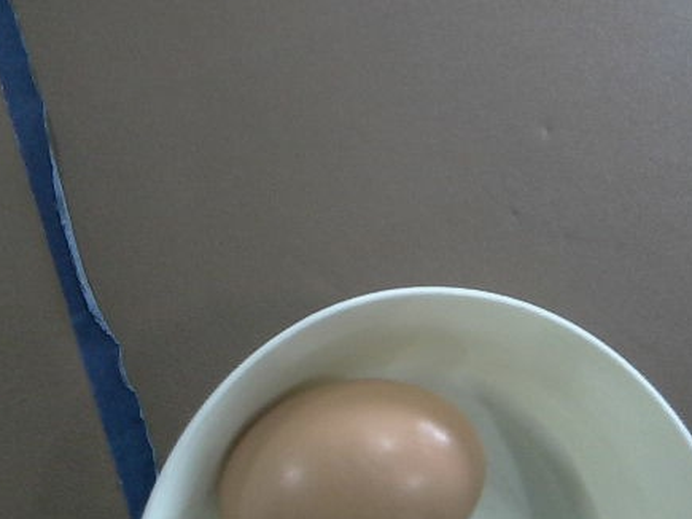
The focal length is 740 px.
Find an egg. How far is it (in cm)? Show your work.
Location: (352, 464)
Edge pixels: (225, 463), (484, 463)
Size in the image = 484 - 225 = 259 px
Real size ≈ 5.9 cm
Distance from the camera = focal length · real size / size in the image = 740 · 5.9 / 259 = 16.9 cm
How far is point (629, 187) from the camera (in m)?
0.226
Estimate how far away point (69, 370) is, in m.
0.193
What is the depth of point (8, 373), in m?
0.191
